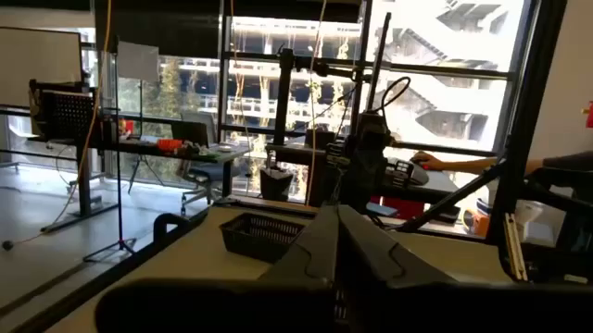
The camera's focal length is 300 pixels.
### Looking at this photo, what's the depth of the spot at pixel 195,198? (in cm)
The depth is 312.6 cm.

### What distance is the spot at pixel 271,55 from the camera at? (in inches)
Around 122.2 in.

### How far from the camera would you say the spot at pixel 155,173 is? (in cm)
The depth is 344.2 cm.

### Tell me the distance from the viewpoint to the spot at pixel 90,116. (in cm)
212.4 cm or so.

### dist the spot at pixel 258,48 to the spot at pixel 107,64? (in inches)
My estimate is 56.6 in.

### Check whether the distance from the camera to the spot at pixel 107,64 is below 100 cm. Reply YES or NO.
NO

